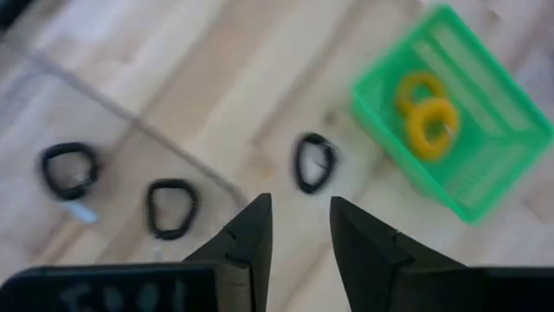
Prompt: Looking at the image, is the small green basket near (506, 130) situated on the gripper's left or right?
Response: I'd say right.

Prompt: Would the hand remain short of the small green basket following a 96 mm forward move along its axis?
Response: yes

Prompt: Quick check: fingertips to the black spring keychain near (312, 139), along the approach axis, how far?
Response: About 169 mm.

